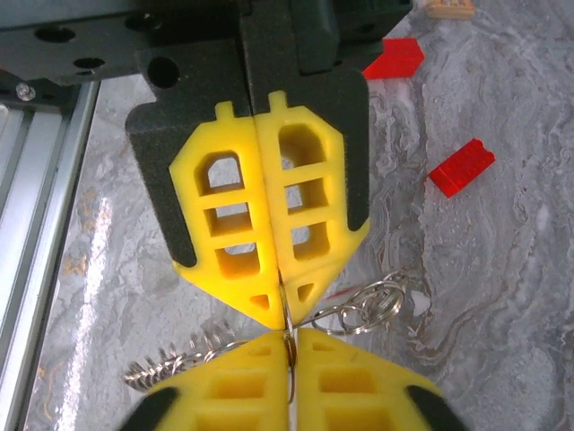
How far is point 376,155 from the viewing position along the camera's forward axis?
35.1cm

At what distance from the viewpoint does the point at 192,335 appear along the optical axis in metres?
0.260

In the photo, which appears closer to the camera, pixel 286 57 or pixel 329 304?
pixel 286 57

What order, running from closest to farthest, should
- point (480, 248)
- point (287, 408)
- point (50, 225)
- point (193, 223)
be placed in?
point (287, 408) < point (193, 223) < point (50, 225) < point (480, 248)

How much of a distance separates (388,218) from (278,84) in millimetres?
274

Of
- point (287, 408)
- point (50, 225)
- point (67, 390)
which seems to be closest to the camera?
point (287, 408)

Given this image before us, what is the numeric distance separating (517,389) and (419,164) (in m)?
0.217

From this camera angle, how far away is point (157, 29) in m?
0.070

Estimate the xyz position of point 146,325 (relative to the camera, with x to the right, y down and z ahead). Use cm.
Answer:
(-10.4, 8.1, 25.6)

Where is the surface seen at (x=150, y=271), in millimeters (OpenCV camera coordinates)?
(-107, 43, 271)

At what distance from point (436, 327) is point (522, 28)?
44.1 centimetres

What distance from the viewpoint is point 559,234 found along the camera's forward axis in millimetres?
360

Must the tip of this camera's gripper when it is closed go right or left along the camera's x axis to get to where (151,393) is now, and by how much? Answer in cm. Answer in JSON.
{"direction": "left", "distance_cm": 2.6}

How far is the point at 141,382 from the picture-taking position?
0.243 meters

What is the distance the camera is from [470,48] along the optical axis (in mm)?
440

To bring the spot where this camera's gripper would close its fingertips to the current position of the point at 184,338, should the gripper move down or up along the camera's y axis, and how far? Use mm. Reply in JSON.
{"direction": "down", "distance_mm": 55}

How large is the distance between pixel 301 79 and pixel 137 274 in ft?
0.784

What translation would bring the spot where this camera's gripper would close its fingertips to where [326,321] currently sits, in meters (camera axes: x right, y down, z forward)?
(0.029, 0.050, 0.189)

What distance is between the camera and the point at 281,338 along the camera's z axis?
0.085 meters

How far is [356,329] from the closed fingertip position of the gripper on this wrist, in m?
0.202

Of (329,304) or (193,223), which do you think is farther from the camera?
(329,304)

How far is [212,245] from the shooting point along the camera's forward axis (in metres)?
0.086

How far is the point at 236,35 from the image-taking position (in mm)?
75

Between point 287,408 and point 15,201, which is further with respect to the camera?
point 15,201

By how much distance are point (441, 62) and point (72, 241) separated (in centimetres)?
43.5

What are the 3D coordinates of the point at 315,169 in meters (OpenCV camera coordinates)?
(0.006, -0.011, 0.084)

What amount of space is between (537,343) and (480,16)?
0.415 m
